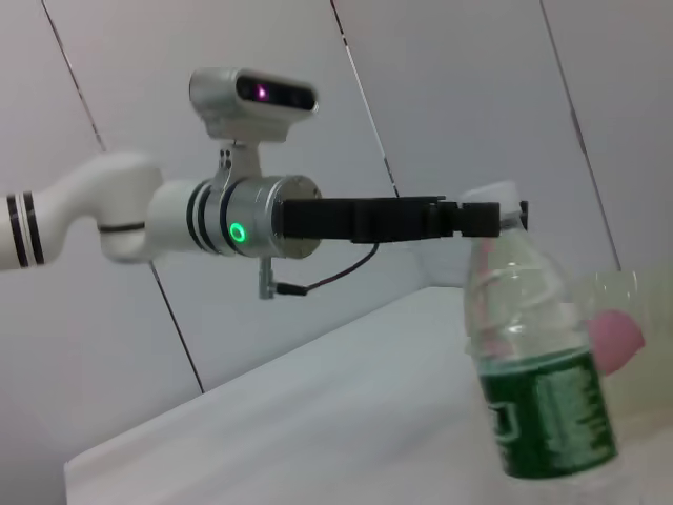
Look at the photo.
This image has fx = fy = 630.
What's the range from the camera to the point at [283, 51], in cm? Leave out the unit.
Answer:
97.4
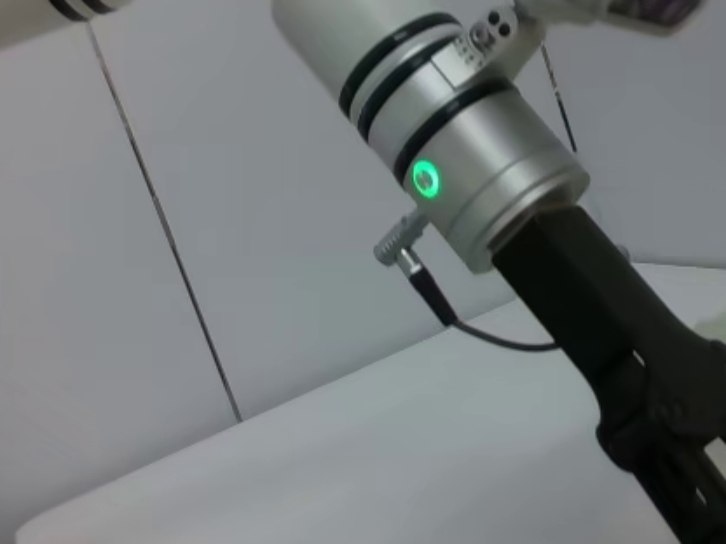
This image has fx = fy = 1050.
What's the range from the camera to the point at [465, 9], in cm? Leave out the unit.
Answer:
99.9
